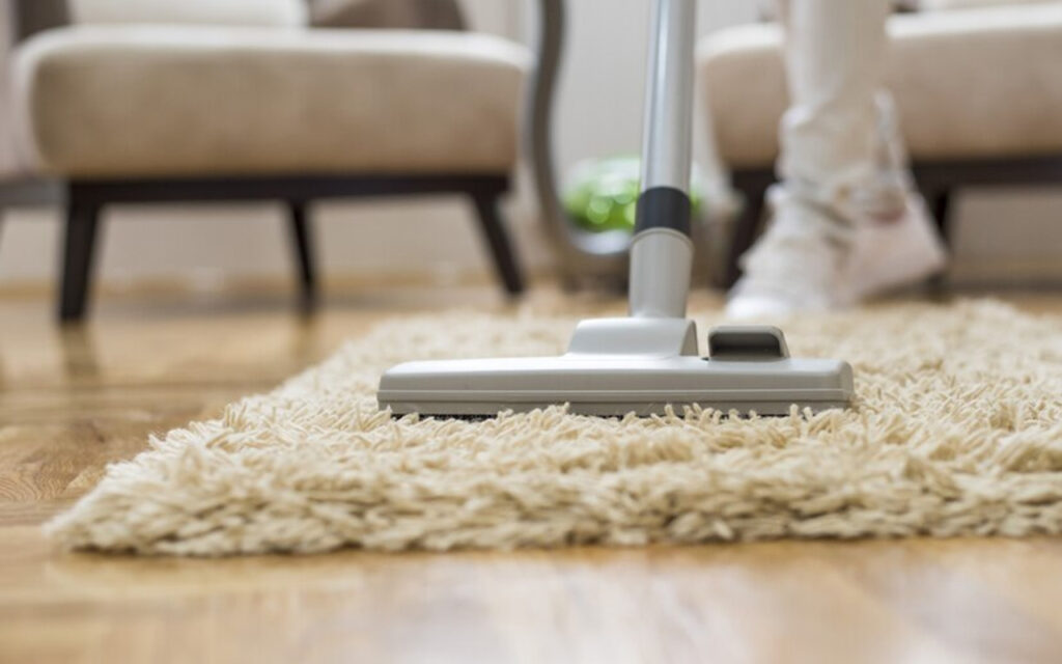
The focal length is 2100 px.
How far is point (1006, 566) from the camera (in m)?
1.18
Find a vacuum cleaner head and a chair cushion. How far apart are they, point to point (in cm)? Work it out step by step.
Vacuum cleaner head: pixel (626, 375), depth ~ 134.2 cm
Chair cushion: pixel (267, 103), depth ~ 248.2 cm
Difference in the image plane ~ 47.8 cm
Depth difference = 248.2 - 134.2 = 114.0 cm
Distance = sqrt(difference in the image plane**2 + depth difference**2) = sqrt(47.8**2 + 114.0**2) = 123.6 cm
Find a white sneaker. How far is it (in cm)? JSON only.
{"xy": [841, 239], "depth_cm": 202.8}
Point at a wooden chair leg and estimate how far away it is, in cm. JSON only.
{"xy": [78, 259], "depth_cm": 247.7}
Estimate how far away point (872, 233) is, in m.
2.19
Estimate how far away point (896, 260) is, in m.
2.21
